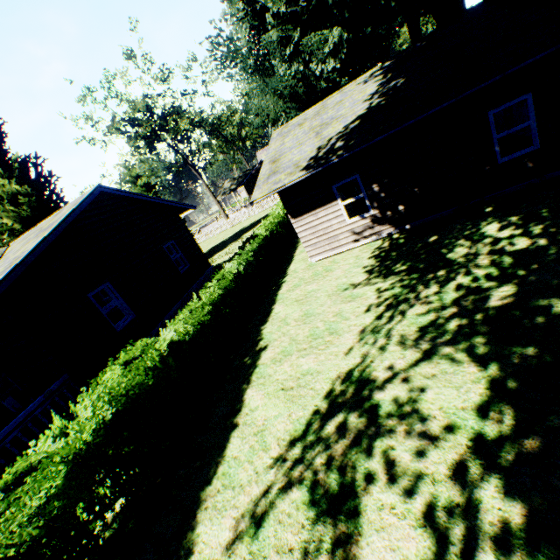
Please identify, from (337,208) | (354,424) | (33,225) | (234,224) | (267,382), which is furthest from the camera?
(234,224)

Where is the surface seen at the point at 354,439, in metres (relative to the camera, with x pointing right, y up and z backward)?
(1.20, -2.56, -4.48)

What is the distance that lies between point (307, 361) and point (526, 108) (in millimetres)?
15141

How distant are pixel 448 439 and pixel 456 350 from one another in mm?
1712

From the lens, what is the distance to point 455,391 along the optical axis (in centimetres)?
437

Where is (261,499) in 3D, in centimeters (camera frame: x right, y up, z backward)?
(-29, -342, -437)

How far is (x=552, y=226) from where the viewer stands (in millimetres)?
6707

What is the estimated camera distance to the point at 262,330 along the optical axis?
9.17m

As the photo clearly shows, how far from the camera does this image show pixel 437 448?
382 centimetres

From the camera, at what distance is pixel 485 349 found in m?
4.75

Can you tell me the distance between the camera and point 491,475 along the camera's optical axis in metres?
3.30

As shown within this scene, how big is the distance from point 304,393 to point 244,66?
79.8ft

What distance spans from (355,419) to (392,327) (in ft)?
7.79

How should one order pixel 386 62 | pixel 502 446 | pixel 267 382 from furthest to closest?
pixel 386 62 > pixel 267 382 > pixel 502 446

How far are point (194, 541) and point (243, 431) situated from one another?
70.7 inches

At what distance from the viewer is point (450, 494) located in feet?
10.9

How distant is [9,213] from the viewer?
18.9 metres

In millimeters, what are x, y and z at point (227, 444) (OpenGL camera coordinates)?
(-1075, -3330, -5684)

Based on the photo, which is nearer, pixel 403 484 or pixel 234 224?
pixel 403 484

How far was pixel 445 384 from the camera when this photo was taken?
455 cm

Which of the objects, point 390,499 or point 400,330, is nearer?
point 390,499

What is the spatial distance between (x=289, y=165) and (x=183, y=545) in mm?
10667

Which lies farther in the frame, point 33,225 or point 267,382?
point 33,225
